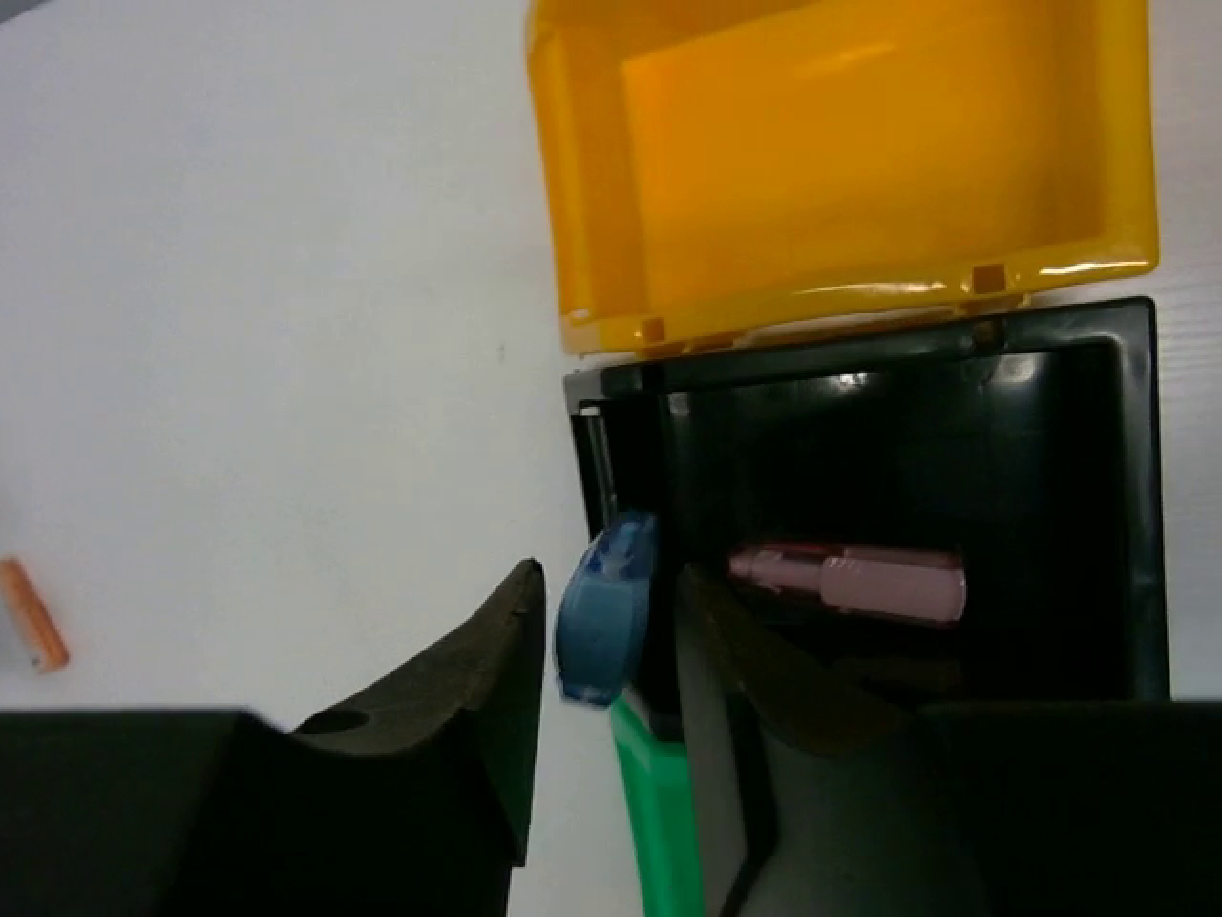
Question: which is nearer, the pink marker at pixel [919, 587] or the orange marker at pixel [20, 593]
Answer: The pink marker is closest.

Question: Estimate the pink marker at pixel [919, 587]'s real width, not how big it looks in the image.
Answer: Around 2.4 cm, I'd say.

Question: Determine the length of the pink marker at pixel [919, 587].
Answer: 8.3 cm.

